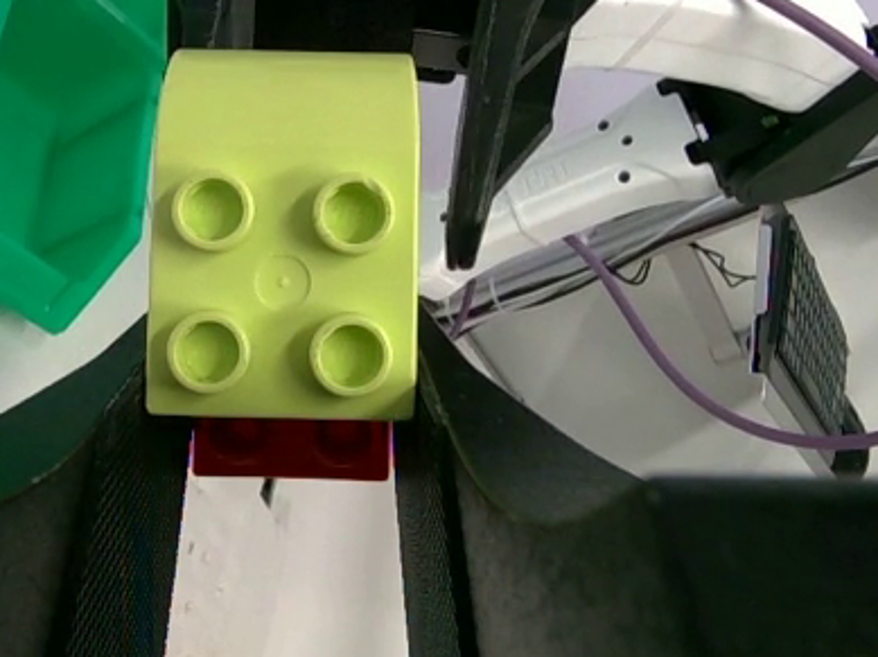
Operator: In a top-to-bottom list of what's in the photo, would the yellow-green lego located at (x=287, y=229) be placed ahead of the red lego located at (x=292, y=448)?
Robot: yes
Operator: Does the red lego located at (x=292, y=448) fall inside the right half of the frame?
Robot: no
